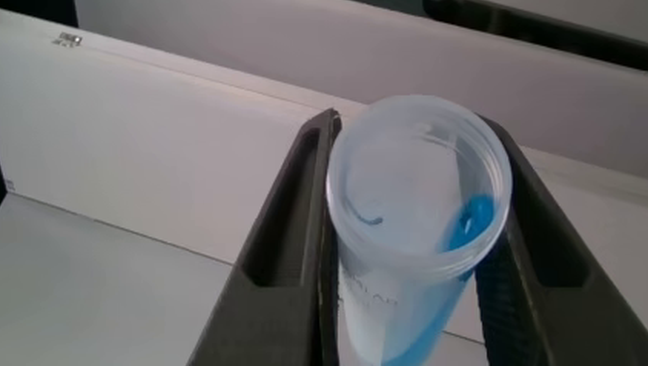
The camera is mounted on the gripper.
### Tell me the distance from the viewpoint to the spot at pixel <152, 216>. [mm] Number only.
1135

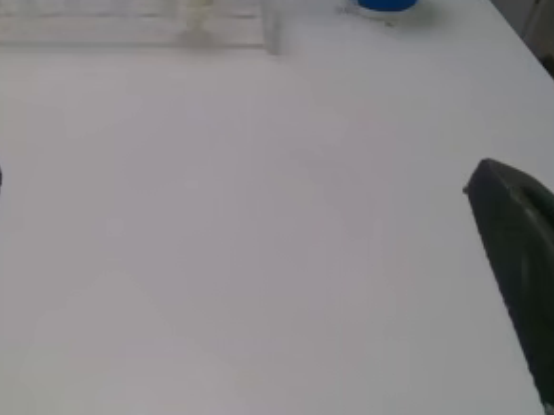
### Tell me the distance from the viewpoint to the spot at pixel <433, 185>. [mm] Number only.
380

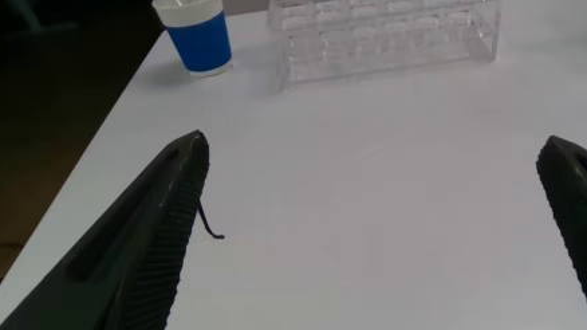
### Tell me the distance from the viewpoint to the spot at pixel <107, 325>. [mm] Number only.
71

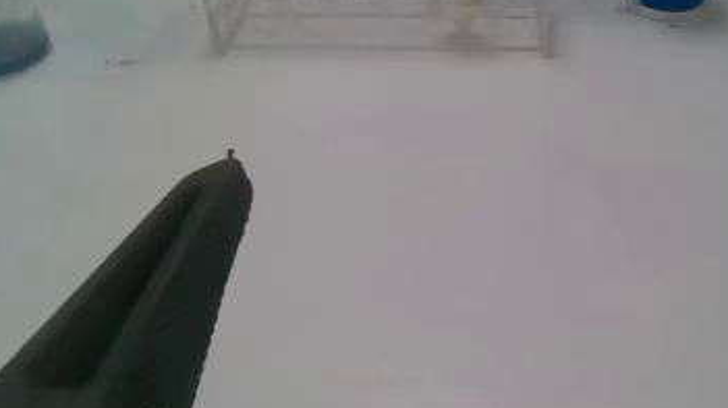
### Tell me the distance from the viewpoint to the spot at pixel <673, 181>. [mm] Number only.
356

